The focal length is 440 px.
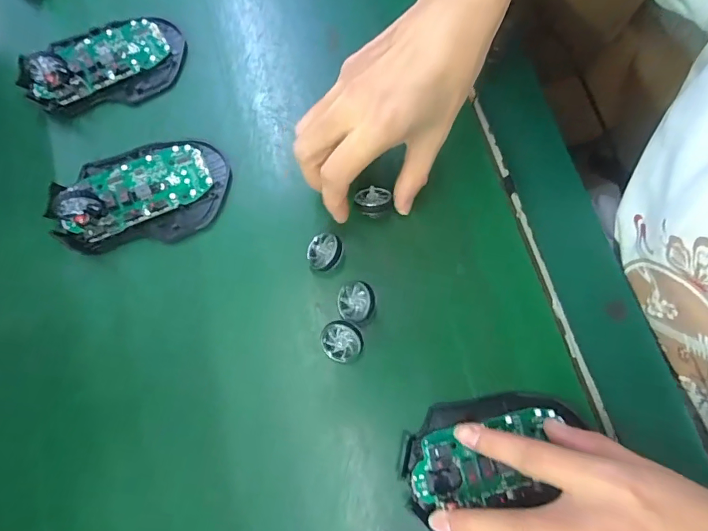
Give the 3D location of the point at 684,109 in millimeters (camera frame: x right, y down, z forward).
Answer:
(194, -92, 255)

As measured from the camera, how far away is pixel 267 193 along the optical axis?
0.32 metres

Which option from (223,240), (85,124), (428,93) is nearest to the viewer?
(428,93)

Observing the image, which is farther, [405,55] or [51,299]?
[51,299]

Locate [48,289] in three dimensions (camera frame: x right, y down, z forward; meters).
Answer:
(-0.199, 0.016, 0.290)

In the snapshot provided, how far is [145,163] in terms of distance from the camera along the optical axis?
12.19 inches

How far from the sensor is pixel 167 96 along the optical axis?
1.104 feet

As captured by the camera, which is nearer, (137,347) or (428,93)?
(428,93)

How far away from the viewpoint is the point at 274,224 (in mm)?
311

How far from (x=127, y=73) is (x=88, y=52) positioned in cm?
3.8

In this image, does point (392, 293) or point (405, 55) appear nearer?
point (405, 55)

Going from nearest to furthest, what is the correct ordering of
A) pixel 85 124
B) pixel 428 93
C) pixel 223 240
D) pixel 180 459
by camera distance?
pixel 428 93, pixel 180 459, pixel 223 240, pixel 85 124

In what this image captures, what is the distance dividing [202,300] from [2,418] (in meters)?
0.13

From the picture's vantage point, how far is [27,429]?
264mm

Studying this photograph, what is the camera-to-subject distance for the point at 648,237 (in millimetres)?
272

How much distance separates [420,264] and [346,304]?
0.233 ft

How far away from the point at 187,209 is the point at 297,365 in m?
0.13

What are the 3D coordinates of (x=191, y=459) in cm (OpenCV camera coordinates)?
(-9.8, 11.7, 26.7)

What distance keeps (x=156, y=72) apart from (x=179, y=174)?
0.305 feet

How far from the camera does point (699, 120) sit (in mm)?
241

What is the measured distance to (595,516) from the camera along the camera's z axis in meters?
0.20

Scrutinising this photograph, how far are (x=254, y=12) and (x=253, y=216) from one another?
17.7 cm

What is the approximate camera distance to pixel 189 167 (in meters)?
0.31
